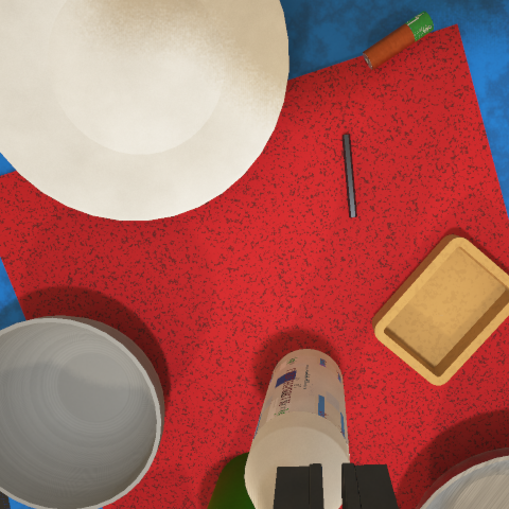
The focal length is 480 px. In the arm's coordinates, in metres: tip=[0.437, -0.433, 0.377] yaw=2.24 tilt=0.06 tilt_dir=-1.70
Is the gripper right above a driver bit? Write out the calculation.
Driver bit: at (349, 175)
Where the gripper would land: (328, 252)
Offset right in the image ≈ 0.016 m
Offset up in the image ≈ 0.057 m
Image right, in the arm's axes = (cos(yaw), sin(yaw)) = (cos(2.24), sin(2.24)) = (-0.620, 0.784)
Image up, in the arm's axes = (-sin(yaw), cos(yaw)) = (-0.784, -0.620)
Move = offset right × image right + offset up × image up = 0.016 × (-0.620, 0.784) + 0.057 × (-0.784, -0.620) = (-0.055, -0.023) m
New position = tip + move = (0.437, -0.433) + (-0.055, -0.023) = (0.382, -0.456) m
Distance to move = √((-0.055)² + (-0.023)²) = 0.060 m
Lined up (within 0.02 m)? 0.060 ≥ 0.02, so no
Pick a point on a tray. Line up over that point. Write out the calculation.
Tray: at (446, 309)
Where the gripper would land: (328, 252)
Offset right in the image ≈ 0.090 m
Offset up in the image ≈ -0.044 m
Image right, in the arm's axes = (cos(yaw), sin(yaw)) = (cos(2.24), sin(2.24)) = (-0.620, 0.784)
Image up, in the arm's axes = (-sin(yaw), cos(yaw)) = (-0.784, -0.620)
Move = offset right × image right + offset up × image up = 0.090 × (-0.620, 0.784) + (-0.044) × (-0.784, -0.620) = (-0.021, 0.098) m
New position = tip + move = (0.437, -0.433) + (-0.021, 0.098) = (0.416, -0.335) m
Distance to move = √((-0.021)² + 0.098²) = 0.100 m
Lined up before the move (within 0.02 m)? 0.100 ≥ 0.02, so no
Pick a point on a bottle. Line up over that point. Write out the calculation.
Bottle: at (300, 426)
Where the gripper would land: (328, 252)
Offset right in the image ≈ -0.016 m
Offset up in the image ≈ -0.077 m
Image right, in the arm's axes = (cos(yaw), sin(yaw)) = (cos(2.24), sin(2.24)) = (-0.620, 0.784)
Image up, in the arm's axes = (-sin(yaw), cos(yaw)) = (-0.784, -0.620)
Move = offset right × image right + offset up × image up = -0.016 × (-0.620, 0.784) + (-0.077) × (-0.784, -0.620) = (0.070, 0.035) m
New position = tip + move = (0.437, -0.433) + (0.070, 0.035) = (0.507, -0.398) m
Distance to move = √(0.070² + 0.035²) = 0.078 m
Lined up before the move (within 0.02 m)? 0.078 ≥ 0.02, so no
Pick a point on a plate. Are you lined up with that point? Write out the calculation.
Plate: at (127, 95)
Where the gripper would land: (328, 252)
Offset right in the image ≈ -0.144 m
Offset up in the image ≈ 0.116 m
Image right, in the arm's axes = (cos(yaw), sin(yaw)) = (cos(2.24), sin(2.24)) = (-0.620, 0.784)
Image up, in the arm's axes = (-sin(yaw), cos(yaw)) = (-0.784, -0.620)
Move = offset right × image right + offset up × image up = -0.144 × (-0.620, 0.784) + 0.116 × (-0.784, -0.620) = (-0.002, -0.185) m
New position = tip + move = (0.437, -0.433) + (-0.002, -0.185) = (0.435, -0.618) m
Distance to move = √((-0.002)² + (-0.185)²) = 0.185 m
Lined up (within 0.02 m)? 0.185 ≥ 0.02, so no
